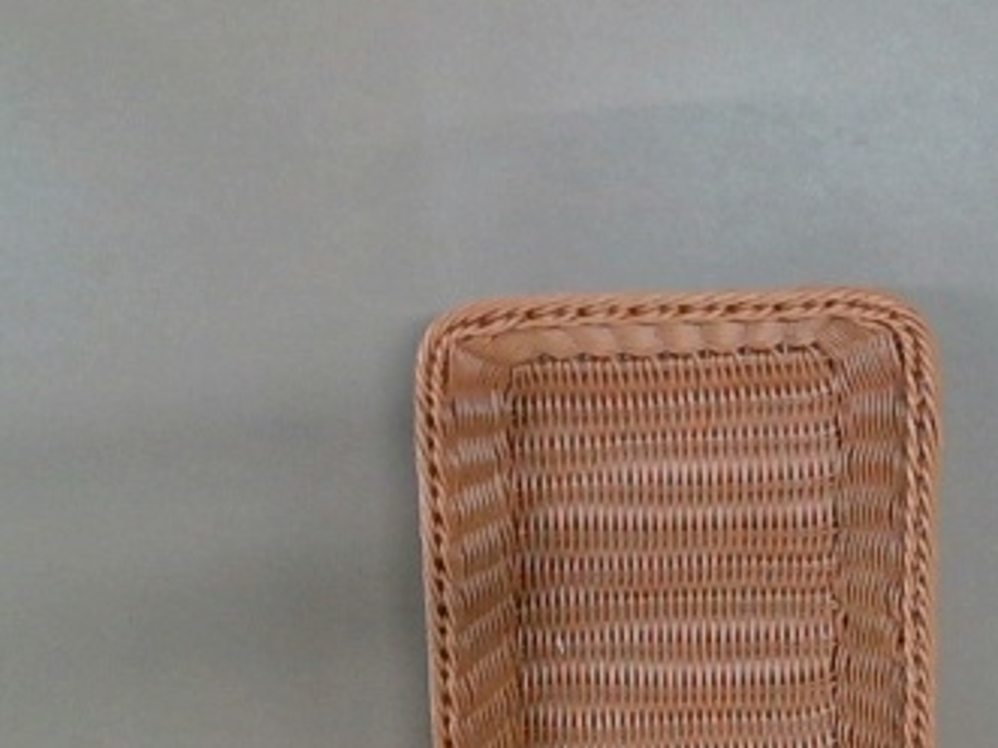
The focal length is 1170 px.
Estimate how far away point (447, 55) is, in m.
0.579
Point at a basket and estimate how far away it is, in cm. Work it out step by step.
Position in the image: (676, 487)
Endpoints: (431, 638), (928, 626)
Size in pixels = sqrt((928 - 431)**2 + (638 - 626)**2) = 497 px
Actual size ~ 23.9 cm
Depth = focal length * actual size / size in pixels = 1170 * 23.9 / 497 = 56.3 cm
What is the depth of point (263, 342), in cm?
60.1
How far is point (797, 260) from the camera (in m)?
0.588
